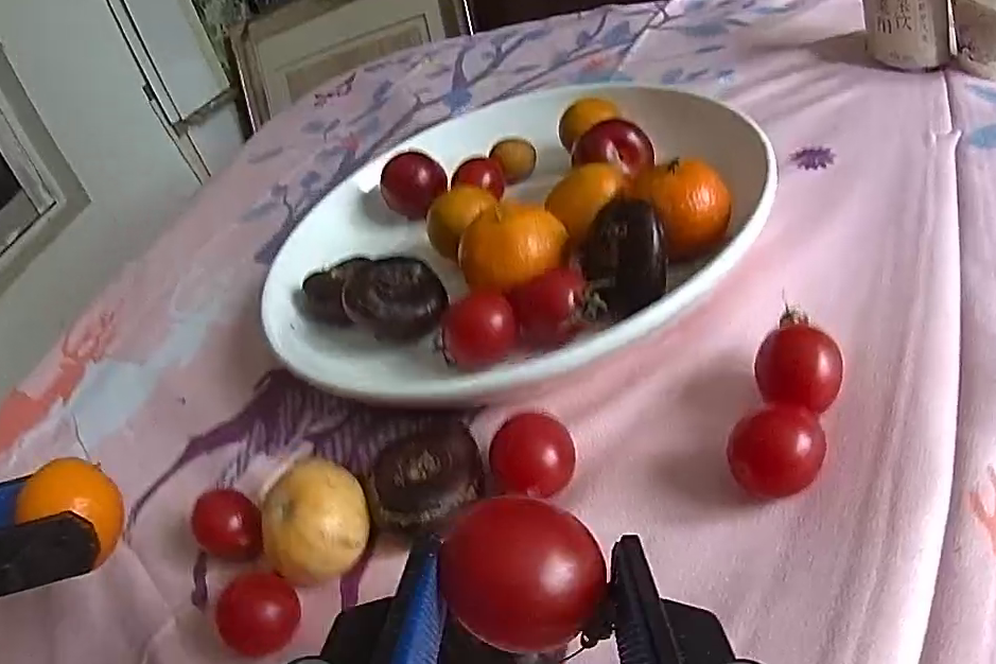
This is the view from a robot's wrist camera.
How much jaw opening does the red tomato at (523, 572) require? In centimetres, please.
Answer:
3.0 centimetres, roughly.
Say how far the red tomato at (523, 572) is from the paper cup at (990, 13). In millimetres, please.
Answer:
approx 447 millimetres
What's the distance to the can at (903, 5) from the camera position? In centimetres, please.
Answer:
Estimated at 33.1 centimetres.
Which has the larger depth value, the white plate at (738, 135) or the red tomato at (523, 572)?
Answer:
the white plate
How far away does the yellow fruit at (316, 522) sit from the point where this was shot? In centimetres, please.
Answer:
I'd estimate 20.5 centimetres.
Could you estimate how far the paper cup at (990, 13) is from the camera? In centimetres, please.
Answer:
Its depth is about 29.2 centimetres.
